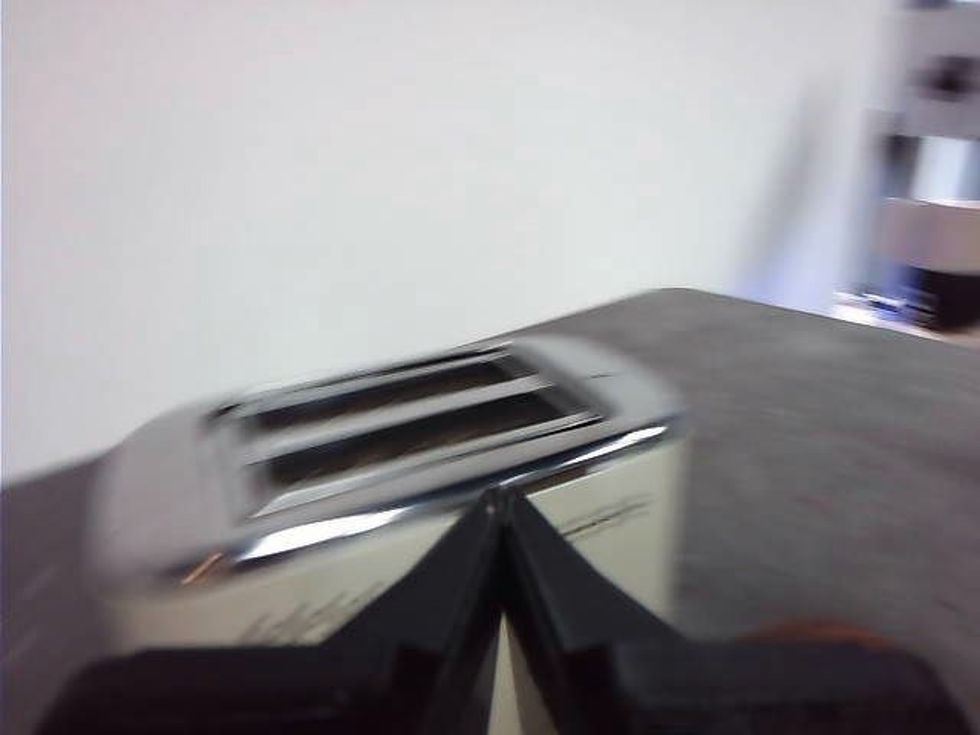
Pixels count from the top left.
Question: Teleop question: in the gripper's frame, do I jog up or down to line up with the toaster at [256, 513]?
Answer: down

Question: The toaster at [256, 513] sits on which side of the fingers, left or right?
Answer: left

